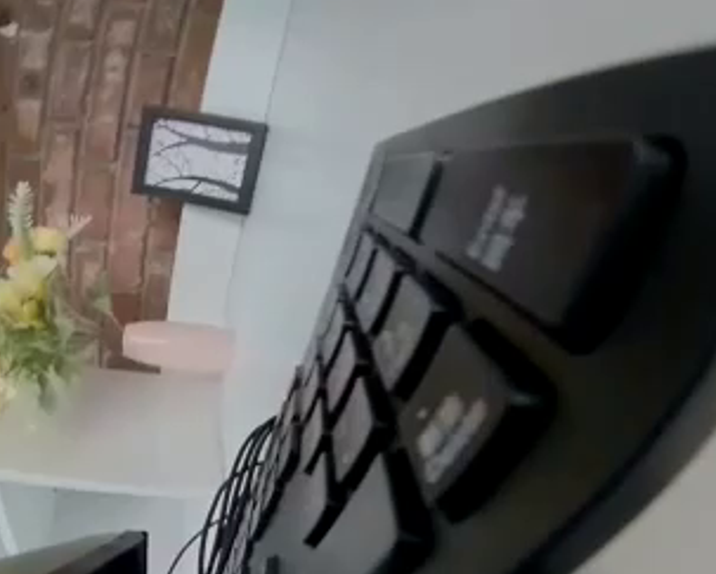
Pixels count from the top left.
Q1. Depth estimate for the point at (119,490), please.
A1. It's about 9.8 inches away.

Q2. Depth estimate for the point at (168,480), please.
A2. It's about 10.9 inches away.

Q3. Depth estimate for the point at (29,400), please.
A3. It's about 8.6 inches away.

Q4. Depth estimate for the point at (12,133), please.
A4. It's about 13.6 inches away.

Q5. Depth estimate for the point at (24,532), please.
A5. It's about 9.4 inches away.

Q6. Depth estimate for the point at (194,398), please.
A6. It's about 16.6 inches away.

